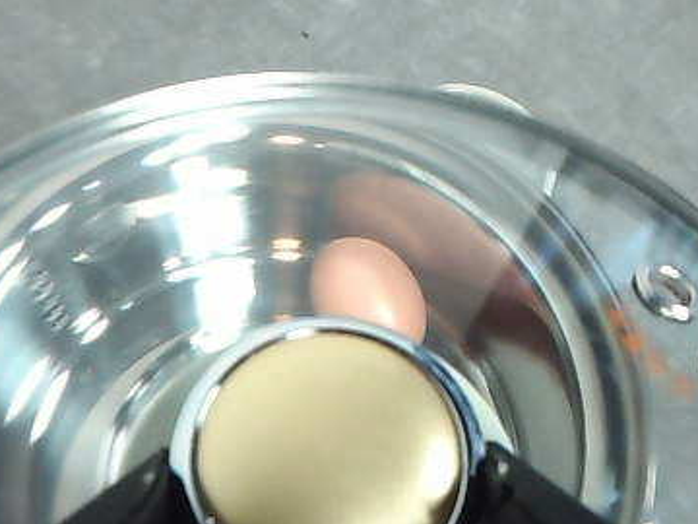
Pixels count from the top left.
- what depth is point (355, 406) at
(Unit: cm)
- 12.1 cm
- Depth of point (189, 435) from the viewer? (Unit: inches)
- 4.7 in
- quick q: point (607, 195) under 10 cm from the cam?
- No
